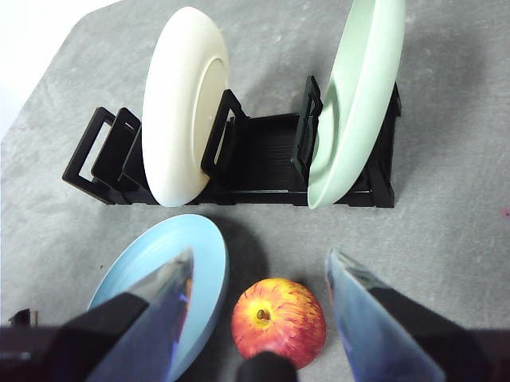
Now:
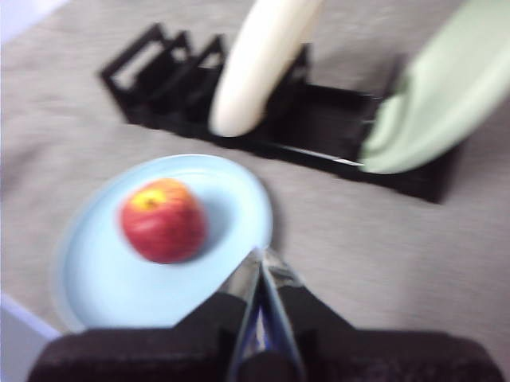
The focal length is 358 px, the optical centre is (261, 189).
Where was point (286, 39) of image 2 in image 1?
[190, 119]
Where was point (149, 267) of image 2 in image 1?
hidden
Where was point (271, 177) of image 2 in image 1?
[239, 222]
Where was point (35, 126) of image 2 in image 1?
[36, 231]
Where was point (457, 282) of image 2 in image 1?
[419, 285]
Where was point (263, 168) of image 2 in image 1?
[230, 215]
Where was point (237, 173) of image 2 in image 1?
[205, 232]
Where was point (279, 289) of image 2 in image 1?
on the gripper
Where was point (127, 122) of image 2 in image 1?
[107, 204]
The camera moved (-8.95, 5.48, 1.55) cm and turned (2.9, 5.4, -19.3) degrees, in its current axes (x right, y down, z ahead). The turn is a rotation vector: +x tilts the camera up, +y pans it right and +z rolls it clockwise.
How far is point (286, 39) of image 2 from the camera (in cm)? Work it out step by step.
In image 1: (190, 119)
Lens distortion: small
Without the rotation = (190, 119) rotated by (-2.9, -5.4, 19.3) degrees = (180, 111)
Shift in x = 180 − 286 = -106 px
Pixels from centre = 180 − 261 = -81 px
Depth = (focal length × move right − pixels from centre × move ahead) / shift = (358 × (-8.95) − (-81) × 1.55) / (-106) = (-3204.1 − (-125.55)) / (-106) = -3078.55 / (-106) = 29.0 cm
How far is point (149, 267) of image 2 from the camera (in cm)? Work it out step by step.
In image 1: hidden, so can't triangulate
Depth ≈ 34.2 cm
